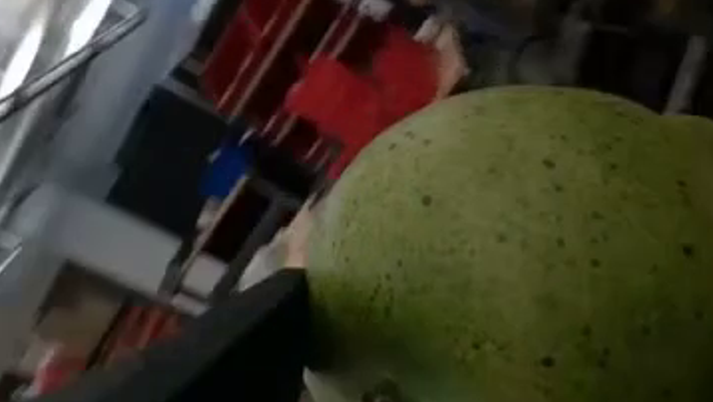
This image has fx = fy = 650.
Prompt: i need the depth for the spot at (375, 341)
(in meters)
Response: It's roughly 0.088 meters from the lens.

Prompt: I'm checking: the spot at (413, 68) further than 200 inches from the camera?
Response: no

